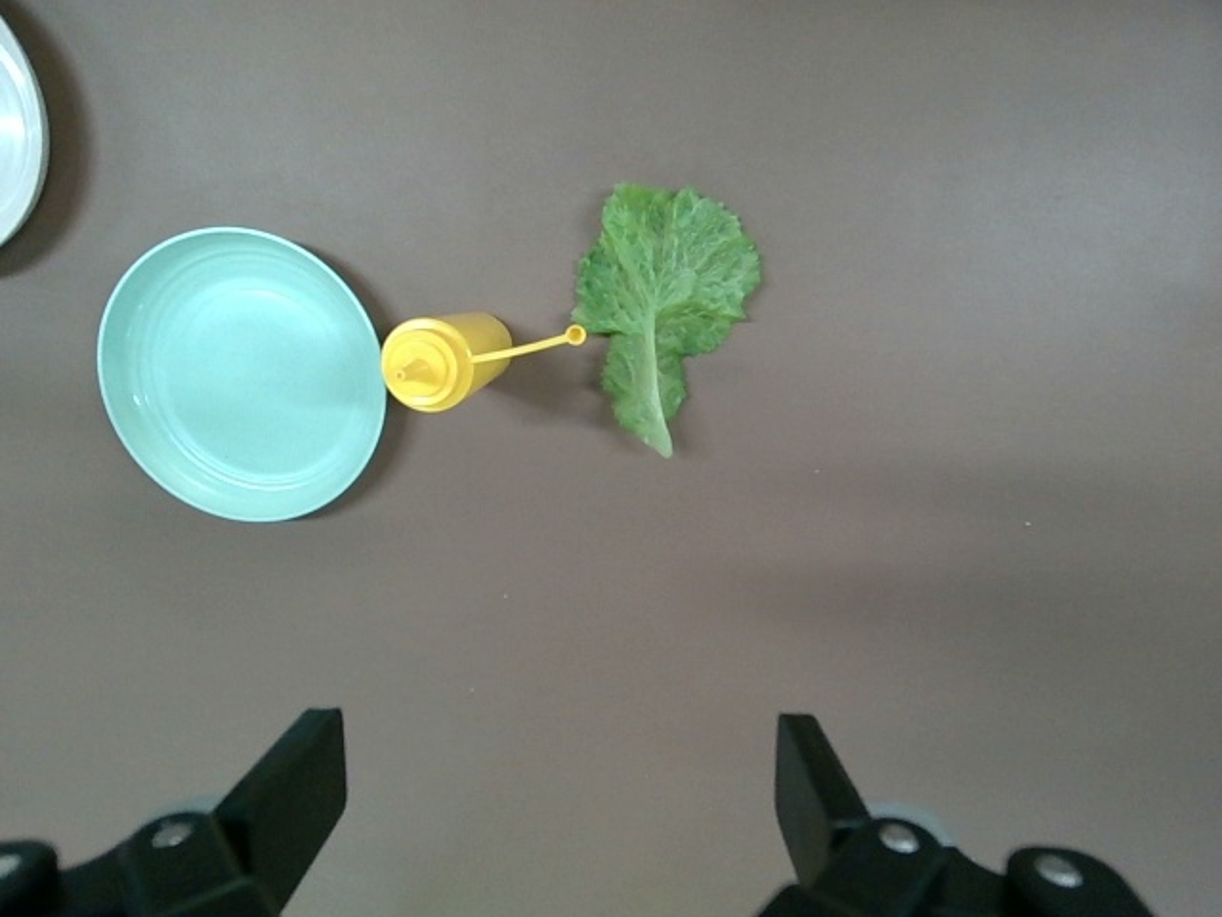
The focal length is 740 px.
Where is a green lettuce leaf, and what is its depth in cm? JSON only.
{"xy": [669, 276], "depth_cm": 47.6}
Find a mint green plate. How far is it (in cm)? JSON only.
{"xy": [239, 358], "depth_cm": 51.1}
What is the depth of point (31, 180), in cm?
47.5
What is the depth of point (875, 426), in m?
0.512
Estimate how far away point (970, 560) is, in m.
0.530
